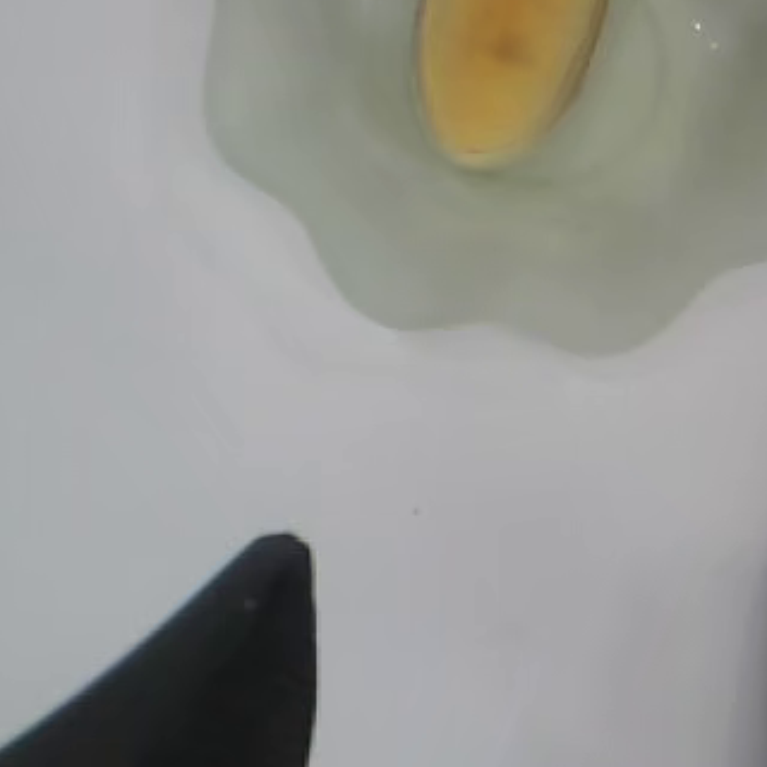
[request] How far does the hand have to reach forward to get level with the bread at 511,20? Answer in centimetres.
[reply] The bread at 511,20 is 26.6 centimetres ahead.
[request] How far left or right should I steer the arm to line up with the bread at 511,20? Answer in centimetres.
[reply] Probably 1.6 centimetres left.
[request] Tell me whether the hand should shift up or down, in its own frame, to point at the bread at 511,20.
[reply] Go up.
